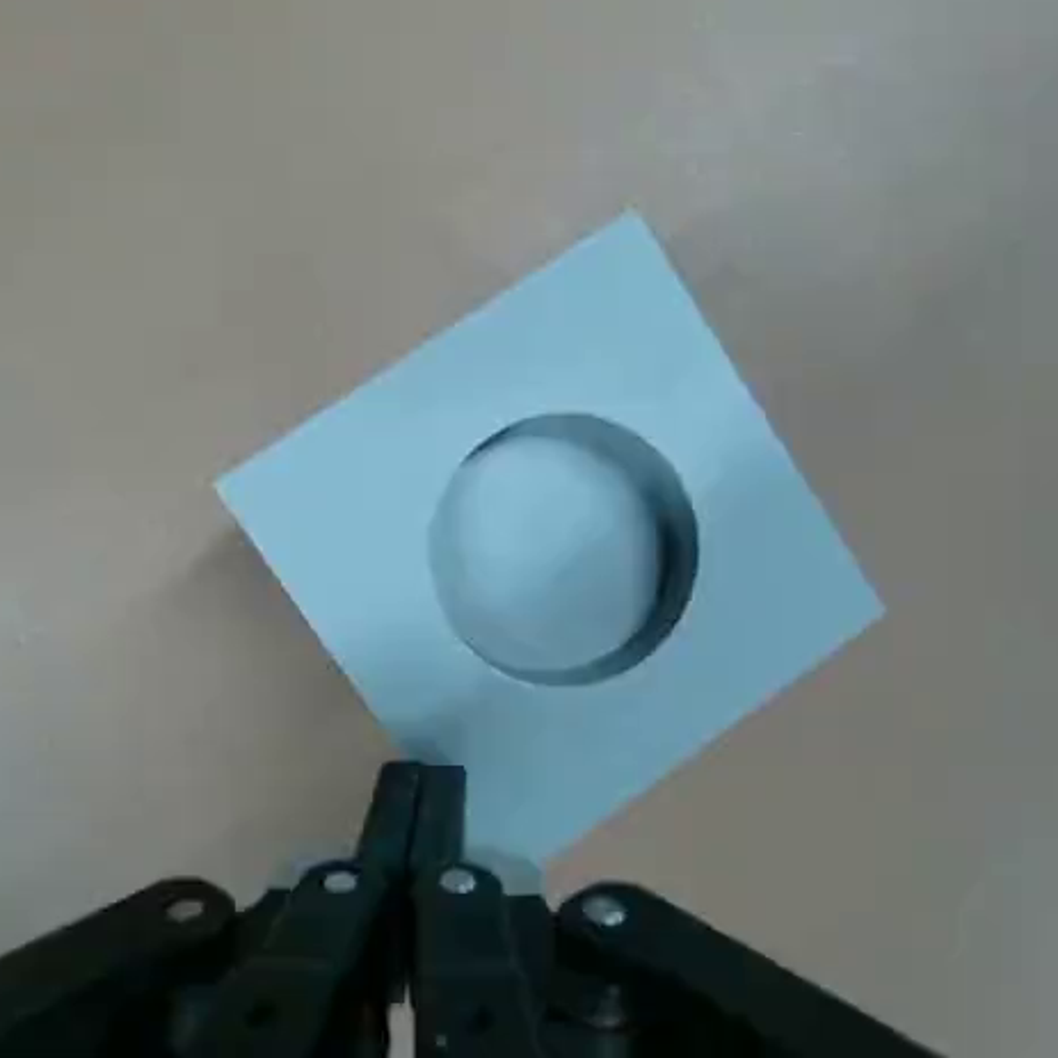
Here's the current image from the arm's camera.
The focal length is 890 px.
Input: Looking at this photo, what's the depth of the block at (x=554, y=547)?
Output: About 173 mm.
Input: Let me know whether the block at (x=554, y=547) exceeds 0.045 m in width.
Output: Yes.
